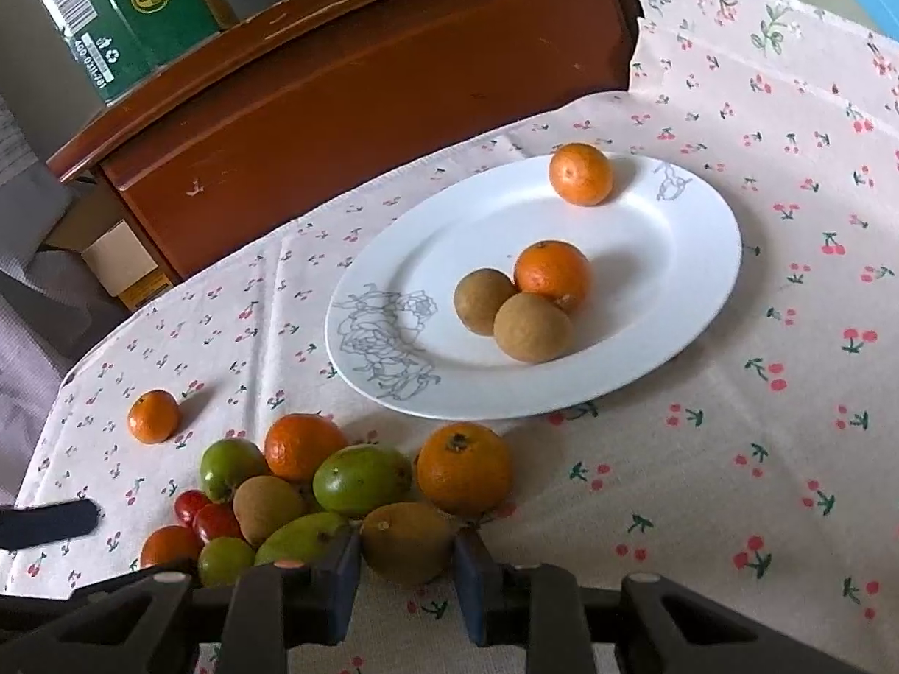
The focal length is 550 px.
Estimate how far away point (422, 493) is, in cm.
18.0
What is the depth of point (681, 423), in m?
0.169
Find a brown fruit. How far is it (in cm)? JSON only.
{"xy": [406, 543], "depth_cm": 13.8}
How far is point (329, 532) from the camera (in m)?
0.179
